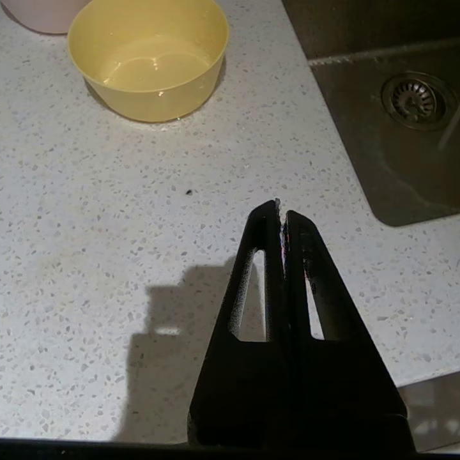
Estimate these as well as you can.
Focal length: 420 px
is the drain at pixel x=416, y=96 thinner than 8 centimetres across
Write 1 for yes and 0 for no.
0
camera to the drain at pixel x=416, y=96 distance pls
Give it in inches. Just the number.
24.3
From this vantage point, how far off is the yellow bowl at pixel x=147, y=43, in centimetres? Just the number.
34.9
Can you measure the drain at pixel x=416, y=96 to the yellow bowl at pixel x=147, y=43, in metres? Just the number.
0.439
